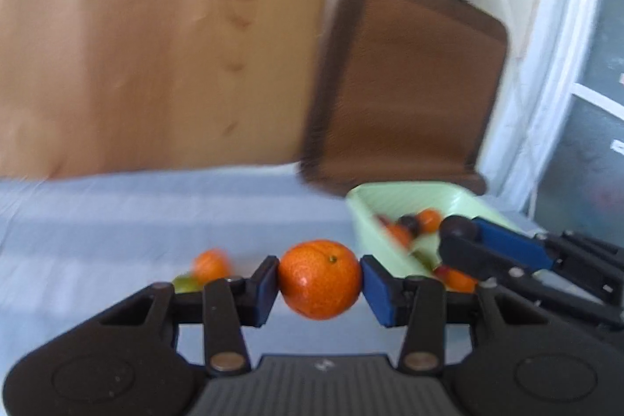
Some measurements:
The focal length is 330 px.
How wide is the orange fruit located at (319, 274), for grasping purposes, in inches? 1.3 inches
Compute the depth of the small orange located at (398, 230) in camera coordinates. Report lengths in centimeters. 30.7 centimeters
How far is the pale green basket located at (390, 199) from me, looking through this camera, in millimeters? 355 millimeters
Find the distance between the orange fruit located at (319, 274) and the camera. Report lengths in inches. 5.0 inches
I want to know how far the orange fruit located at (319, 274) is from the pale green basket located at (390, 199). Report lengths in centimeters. 24.1 centimeters
